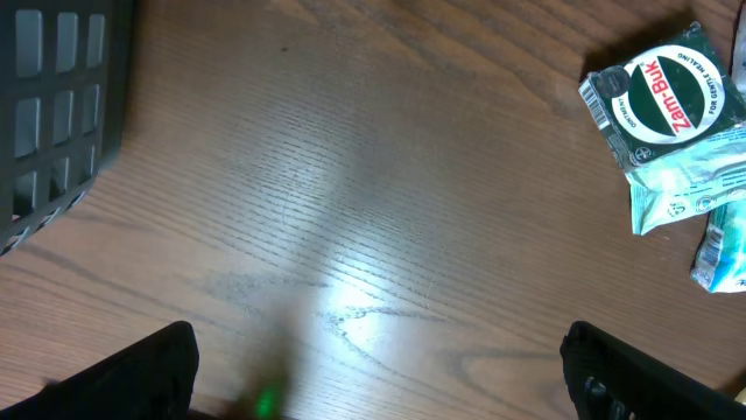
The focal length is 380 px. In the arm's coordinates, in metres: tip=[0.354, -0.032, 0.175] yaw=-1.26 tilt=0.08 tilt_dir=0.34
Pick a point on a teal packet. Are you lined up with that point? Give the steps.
Teal packet: pixel (718, 272)
Where the gripper would land: (375, 163)
Error right in the image ≈ 0.243 m
Error up in the image ≈ -0.068 m
Image right, in the arm's axes = (cos(yaw), sin(yaw)) = (cos(-1.26), sin(-1.26)) = (0.306, -0.952)
Image up, in the arm's axes = (-sin(yaw), cos(yaw)) = (0.952, 0.306)
Move = error right × image right + error up × image up = 0.243 × (0.306, -0.952) + (-0.068) × (0.952, 0.306) = (0.010, -0.252) m
New position = tip + move = (0.354, -0.032) + (0.010, -0.252) = (0.364, -0.284) m
Length of the move = √(0.010² + (-0.252)²) = 0.252 m
Lined up (within 0.02 m)? 0.252 ≥ 0.02, so no
